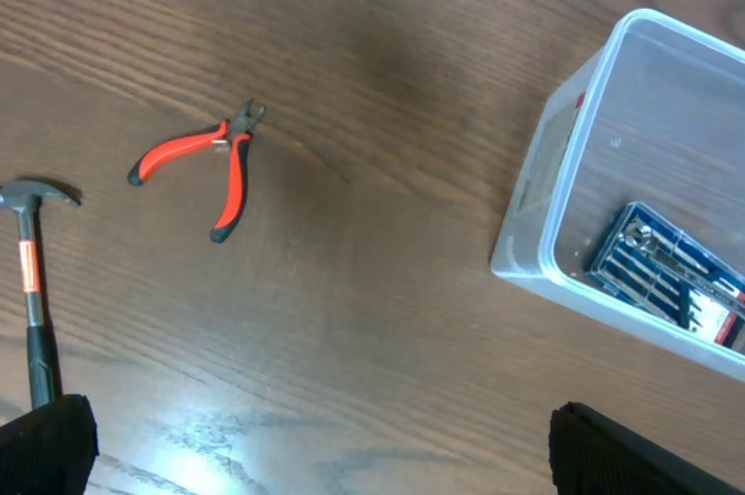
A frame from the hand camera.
Q: Would a straight-line move of 70 cm from the gripper's fingertips be too short to reach the pliers at (232,131)?
A: No.
Q: Seen from the wrist camera, is moving the hammer at (19,196) toward the pliers at (232,131) a move to the right or to the left?
A: Right.
Q: Is 15 cm of forward travel enough to carry the fingertips beyond the point where they line up with the hammer at (19,196)?
A: No.
